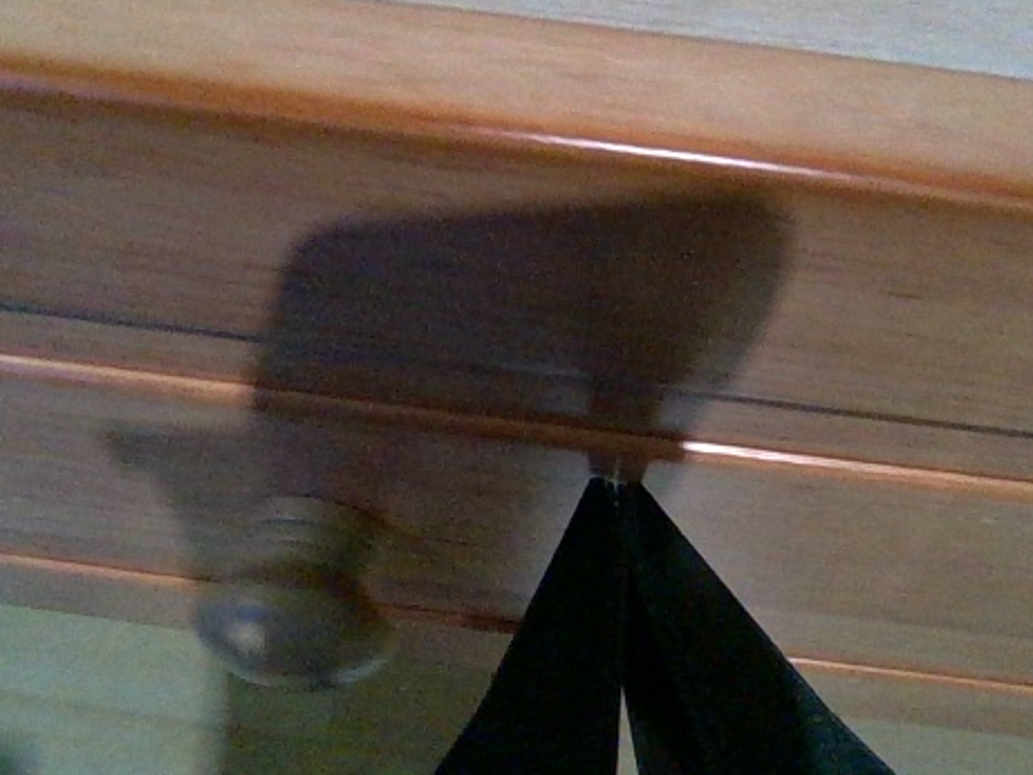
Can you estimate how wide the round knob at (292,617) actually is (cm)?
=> 1.9
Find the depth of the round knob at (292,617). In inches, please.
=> 4.0
